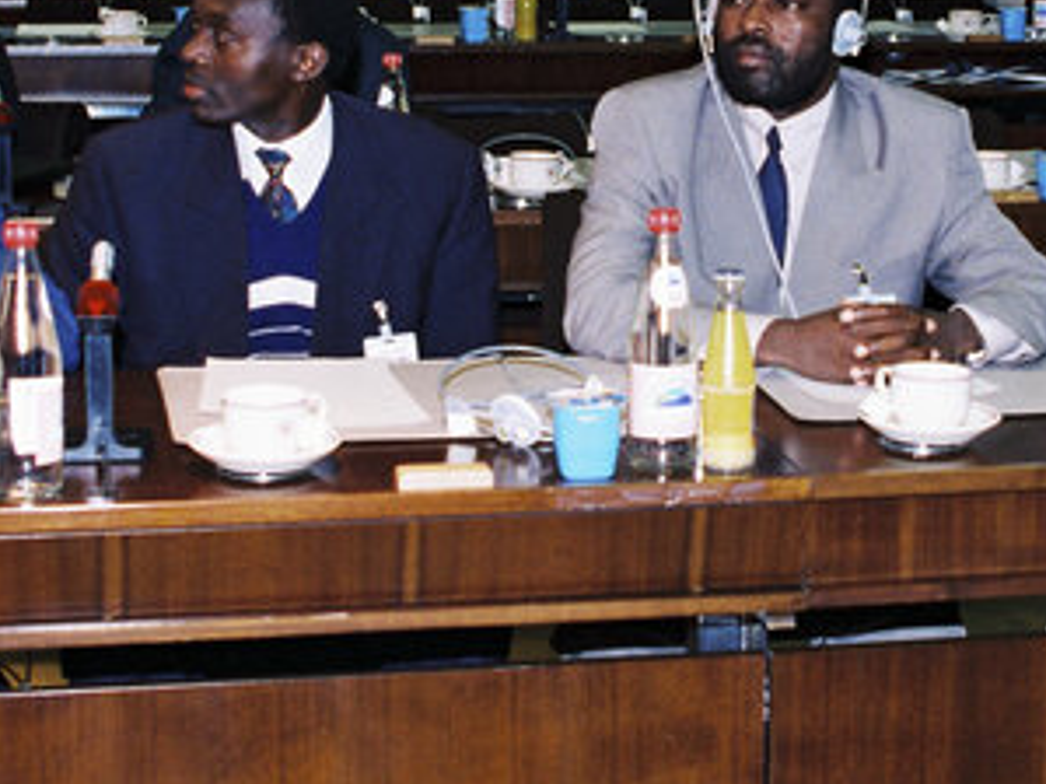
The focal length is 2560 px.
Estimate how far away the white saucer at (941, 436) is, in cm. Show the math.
Endpoints: (860, 422), (1002, 422)
Actual size ≈ 14.7 cm
Size in the image = 1002 - 860 = 142 px
Distance from the camera = focal length * actual size / size in the image = 2560 * 14.7 / 142 = 265.0 cm
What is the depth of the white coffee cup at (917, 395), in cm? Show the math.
Endpoints: (873, 395), (973, 395)
Actual size ≈ 10.3 cm
Size in the image = 973 - 873 = 100 px
Distance from the camera = focal length * actual size / size in the image = 2560 * 10.3 / 100 = 263.7 cm
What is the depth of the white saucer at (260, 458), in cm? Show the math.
Endpoints: (187, 444), (341, 444)
Actual size ≈ 15.0 cm
Size in the image = 341 - 187 = 154 px
Distance from the camera = focal length * actual size / size in the image = 2560 * 15.0 / 154 = 249.4 cm
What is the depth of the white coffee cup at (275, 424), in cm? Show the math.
Endpoints: (218, 419), (330, 419)
Actual size ≈ 11.0 cm
Size in the image = 330 - 218 = 112 px
Distance from the camera = focal length * actual size / size in the image = 2560 * 11.0 / 112 = 251.4 cm
